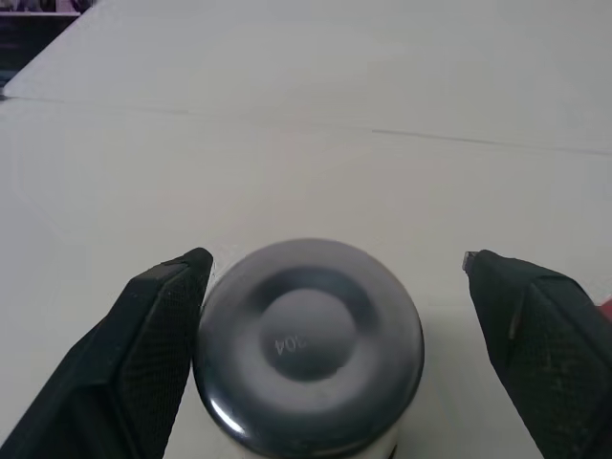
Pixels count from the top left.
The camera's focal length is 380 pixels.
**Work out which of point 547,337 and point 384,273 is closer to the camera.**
point 547,337

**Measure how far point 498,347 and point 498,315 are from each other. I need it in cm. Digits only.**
0.7

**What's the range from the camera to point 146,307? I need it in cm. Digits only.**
6.5

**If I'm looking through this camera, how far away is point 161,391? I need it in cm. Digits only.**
6.7

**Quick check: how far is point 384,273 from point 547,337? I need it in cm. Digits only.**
3.4

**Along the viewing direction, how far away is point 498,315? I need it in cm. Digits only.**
7.9

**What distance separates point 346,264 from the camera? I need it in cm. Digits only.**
8.7

